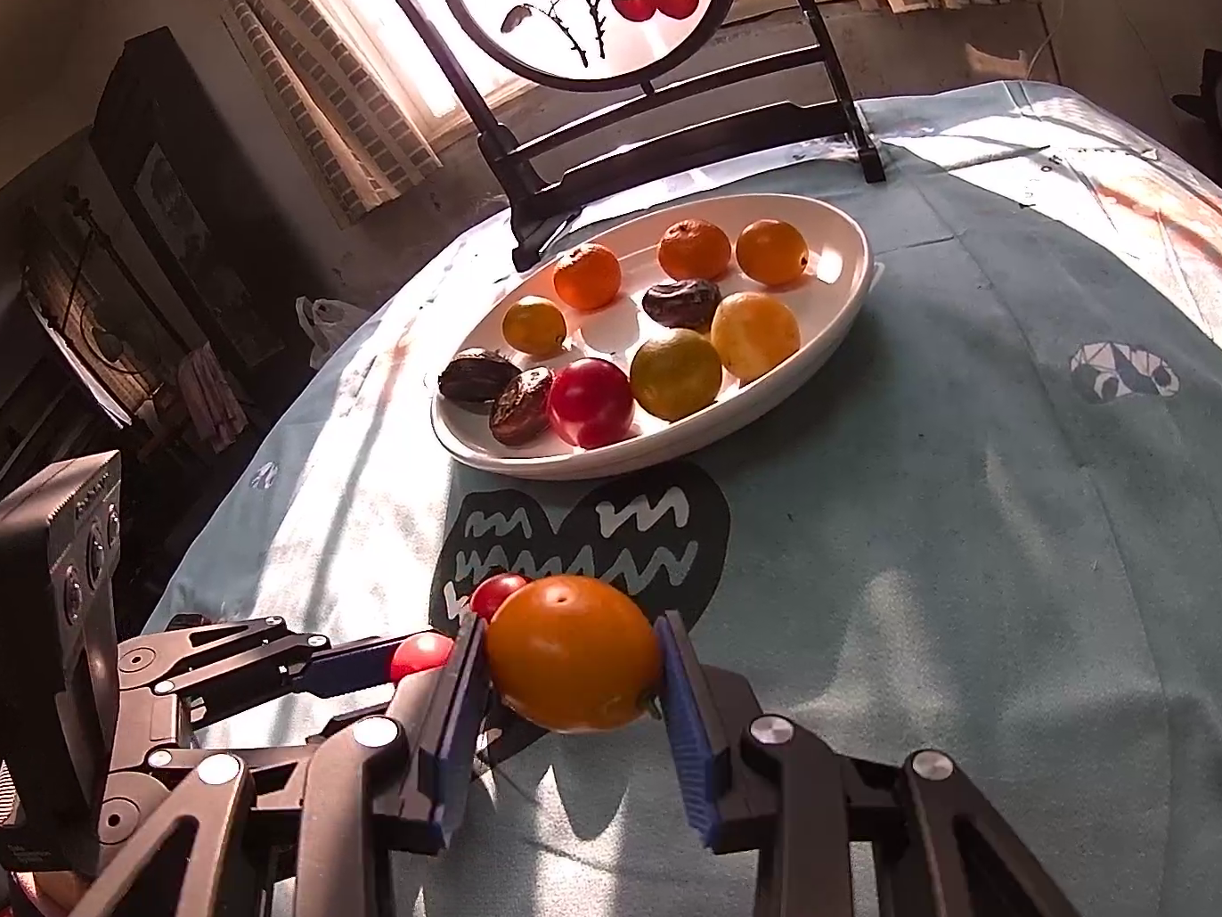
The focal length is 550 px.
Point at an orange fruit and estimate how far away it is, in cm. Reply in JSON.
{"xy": [571, 652], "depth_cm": 10.6}
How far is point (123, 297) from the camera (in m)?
1.589
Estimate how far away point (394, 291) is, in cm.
151.3
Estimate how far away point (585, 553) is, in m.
0.221
